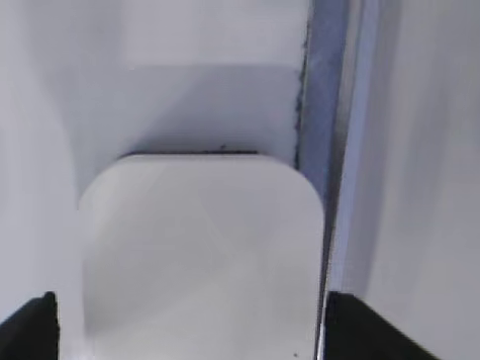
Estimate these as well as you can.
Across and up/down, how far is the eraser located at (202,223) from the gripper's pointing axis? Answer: 0.4cm right, then 2.3cm up
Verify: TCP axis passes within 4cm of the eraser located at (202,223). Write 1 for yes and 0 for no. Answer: 1
